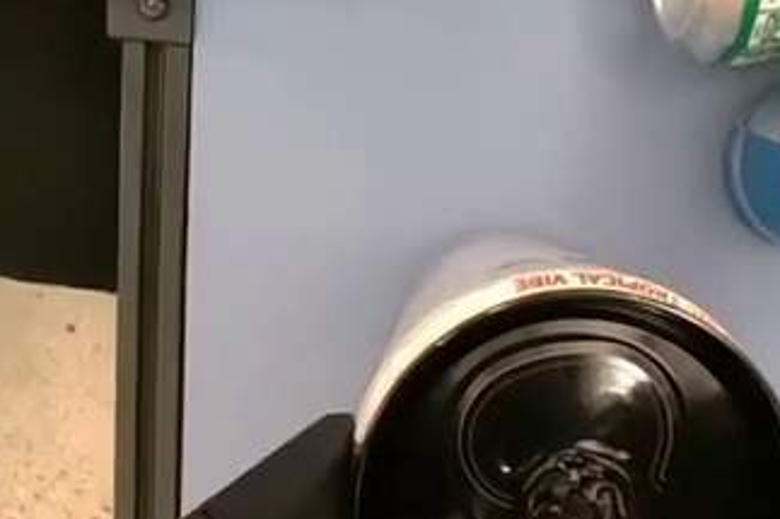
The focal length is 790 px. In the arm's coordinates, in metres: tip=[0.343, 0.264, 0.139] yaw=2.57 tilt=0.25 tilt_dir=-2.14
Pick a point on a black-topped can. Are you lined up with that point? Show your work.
Black-topped can: at (571, 512)
Where the gripper would land: (561, 452)
Error right in the picture ≈ -0.001 m
Error up in the picture ≈ -0.003 m
Picture right, in the arm's axes = (cos(yaw), sin(yaw)) = (cos(2.57), sin(2.57)) = (-0.841, 0.541)
Picture up, in the arm's axes = (-sin(yaw), cos(yaw)) = (-0.541, -0.841)
Move = error right × picture right + error up × picture up = -0.001 × (-0.841, 0.541) + (-0.003) × (-0.541, -0.841) = (0.002, 0.002) m
Goal = tip + move = (0.343, 0.264) + (0.002, 0.002) = (0.345, 0.266) m
Length of the move = √(0.002² + 0.002²) = 0.003 m
Lined up (within 0.02 m)? 0.003 < 0.02, so yes
